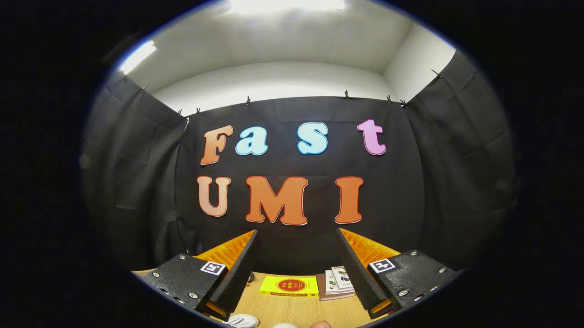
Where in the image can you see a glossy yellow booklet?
(289, 286)

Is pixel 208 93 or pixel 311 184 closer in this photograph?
pixel 311 184

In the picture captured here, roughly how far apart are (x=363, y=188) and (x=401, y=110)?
0.799 metres

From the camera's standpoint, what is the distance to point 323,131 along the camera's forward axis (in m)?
0.890

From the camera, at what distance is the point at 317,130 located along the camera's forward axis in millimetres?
897

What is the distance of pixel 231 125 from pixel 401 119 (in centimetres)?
130.2

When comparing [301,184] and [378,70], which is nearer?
[301,184]

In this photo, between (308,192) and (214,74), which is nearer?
(308,192)

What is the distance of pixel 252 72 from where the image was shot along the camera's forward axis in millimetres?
1758

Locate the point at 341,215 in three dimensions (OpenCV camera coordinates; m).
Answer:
(0.245, 0.283, 0.756)

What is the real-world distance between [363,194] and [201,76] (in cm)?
313.8

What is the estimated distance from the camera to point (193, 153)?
3.457ft

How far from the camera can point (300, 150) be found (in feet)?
2.888

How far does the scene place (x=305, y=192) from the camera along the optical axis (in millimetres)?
815

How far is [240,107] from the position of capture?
1087mm

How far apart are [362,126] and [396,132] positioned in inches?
10.17

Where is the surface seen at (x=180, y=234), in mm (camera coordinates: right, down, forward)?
(-963, 618, 840)

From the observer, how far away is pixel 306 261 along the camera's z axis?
70.5 centimetres
